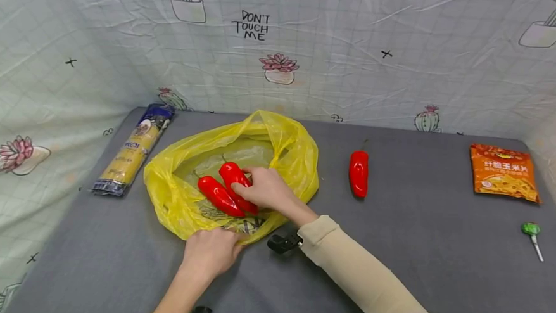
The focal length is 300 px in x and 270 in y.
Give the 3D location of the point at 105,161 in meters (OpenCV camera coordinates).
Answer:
(-0.418, 0.014, 0.738)

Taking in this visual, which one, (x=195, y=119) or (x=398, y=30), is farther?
(x=195, y=119)

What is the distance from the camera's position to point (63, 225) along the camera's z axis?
59.4cm

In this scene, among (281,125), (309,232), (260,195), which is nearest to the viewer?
(309,232)

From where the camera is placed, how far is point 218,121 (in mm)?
798

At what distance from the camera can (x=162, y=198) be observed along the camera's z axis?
565 mm

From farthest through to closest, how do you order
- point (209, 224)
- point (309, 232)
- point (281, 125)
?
1. point (281, 125)
2. point (209, 224)
3. point (309, 232)

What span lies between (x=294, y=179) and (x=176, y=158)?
9.20 inches

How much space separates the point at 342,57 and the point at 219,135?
1.055 feet

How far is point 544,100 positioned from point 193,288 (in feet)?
2.580

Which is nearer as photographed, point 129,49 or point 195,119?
point 129,49

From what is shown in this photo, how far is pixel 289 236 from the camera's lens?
482 mm

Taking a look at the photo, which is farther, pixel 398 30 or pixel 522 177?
pixel 522 177

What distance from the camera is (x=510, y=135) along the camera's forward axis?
0.712 metres

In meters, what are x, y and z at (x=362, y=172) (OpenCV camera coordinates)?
(0.181, 0.037, 0.630)

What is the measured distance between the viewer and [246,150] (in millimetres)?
699

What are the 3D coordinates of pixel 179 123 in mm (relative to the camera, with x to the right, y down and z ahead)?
(-250, -93, 773)

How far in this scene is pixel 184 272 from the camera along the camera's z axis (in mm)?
420

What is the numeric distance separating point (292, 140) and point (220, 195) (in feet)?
0.692

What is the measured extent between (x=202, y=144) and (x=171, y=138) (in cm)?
13.4

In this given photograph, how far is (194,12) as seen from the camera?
569mm

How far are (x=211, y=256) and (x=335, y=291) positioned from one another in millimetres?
223

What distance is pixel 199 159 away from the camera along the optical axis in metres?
0.695
